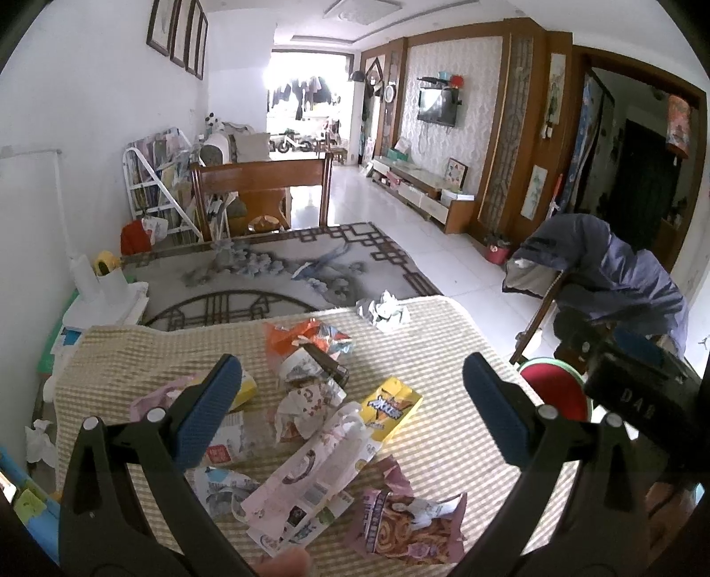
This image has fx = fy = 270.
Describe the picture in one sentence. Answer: Food wrappers and crumpled tissue lie on a checked cloth on a table, with gripper jaws in front and a bright living room behind.
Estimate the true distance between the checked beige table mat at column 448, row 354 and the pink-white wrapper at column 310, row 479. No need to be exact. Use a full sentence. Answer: The segment joining the checked beige table mat at column 448, row 354 and the pink-white wrapper at column 310, row 479 has a length of 305 mm.
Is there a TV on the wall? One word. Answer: Yes
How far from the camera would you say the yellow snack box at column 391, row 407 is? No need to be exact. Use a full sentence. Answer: Measured from the camera, the yellow snack box at column 391, row 407 is 309 mm away.
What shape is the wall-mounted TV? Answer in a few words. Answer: A flat rectangle
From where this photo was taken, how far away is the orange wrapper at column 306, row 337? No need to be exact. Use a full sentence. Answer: The orange wrapper at column 306, row 337 sits 355 mm from the camera.
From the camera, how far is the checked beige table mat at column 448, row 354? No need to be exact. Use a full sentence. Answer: Measured from the camera, the checked beige table mat at column 448, row 354 is 424 mm away.
